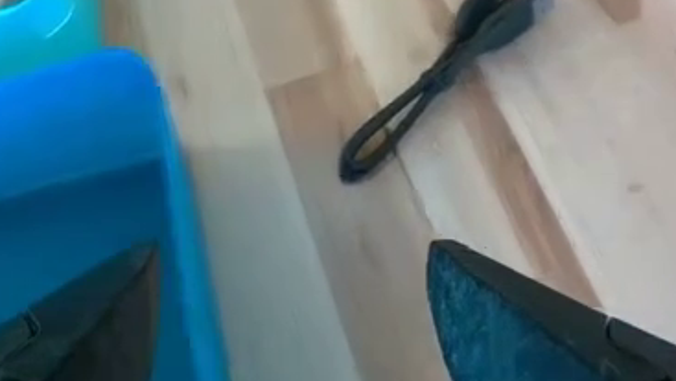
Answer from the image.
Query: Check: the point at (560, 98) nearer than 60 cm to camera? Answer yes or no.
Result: Yes.
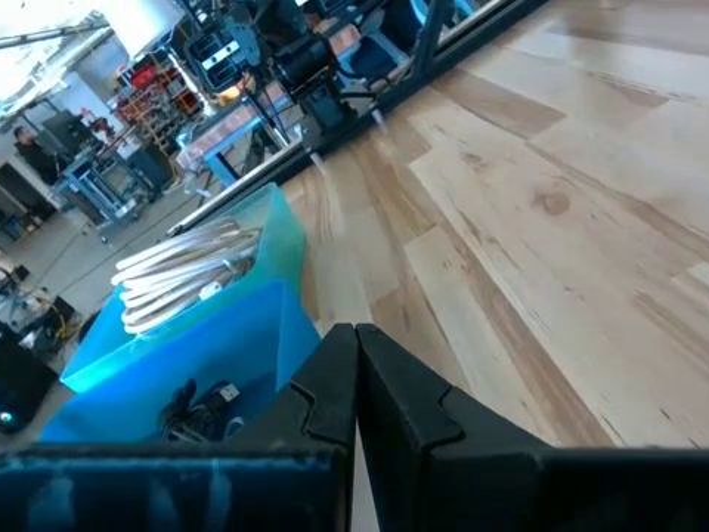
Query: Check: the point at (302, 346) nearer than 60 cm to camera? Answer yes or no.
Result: Yes.
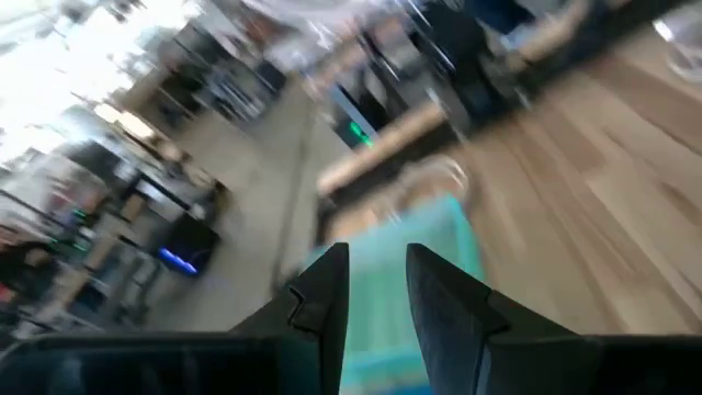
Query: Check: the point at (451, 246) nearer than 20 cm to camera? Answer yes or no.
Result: No.
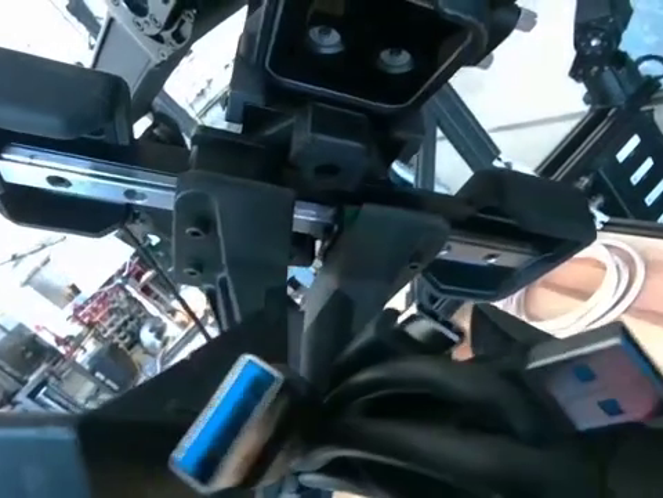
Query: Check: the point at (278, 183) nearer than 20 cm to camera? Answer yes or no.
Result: Yes.
